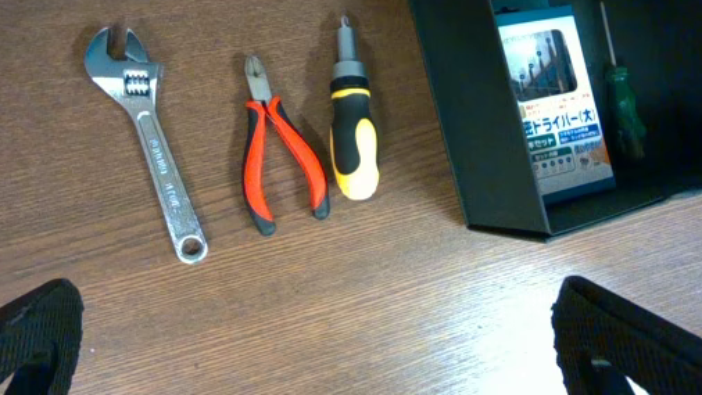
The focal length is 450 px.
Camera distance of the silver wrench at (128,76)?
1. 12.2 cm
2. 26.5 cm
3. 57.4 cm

2

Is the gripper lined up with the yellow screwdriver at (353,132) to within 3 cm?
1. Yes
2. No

2

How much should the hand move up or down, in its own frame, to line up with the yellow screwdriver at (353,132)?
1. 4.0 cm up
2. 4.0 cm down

2

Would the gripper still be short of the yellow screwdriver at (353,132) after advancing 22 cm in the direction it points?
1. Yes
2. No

2

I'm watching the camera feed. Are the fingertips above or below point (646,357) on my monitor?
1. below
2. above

2

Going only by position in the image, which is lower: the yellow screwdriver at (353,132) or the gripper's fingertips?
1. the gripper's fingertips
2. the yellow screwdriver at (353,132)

1

